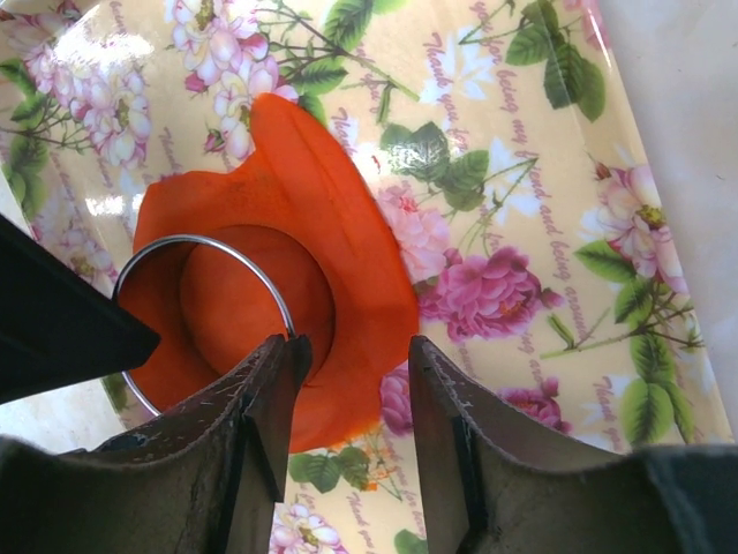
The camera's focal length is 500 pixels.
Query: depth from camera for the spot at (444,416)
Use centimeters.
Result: about 9cm
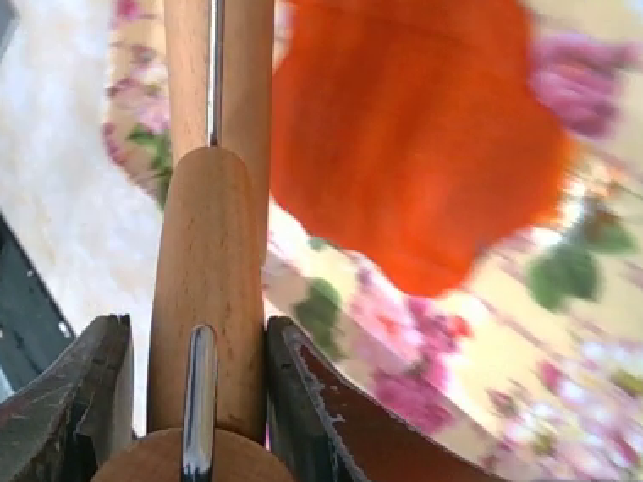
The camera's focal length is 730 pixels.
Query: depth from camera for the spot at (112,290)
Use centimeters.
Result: about 40cm
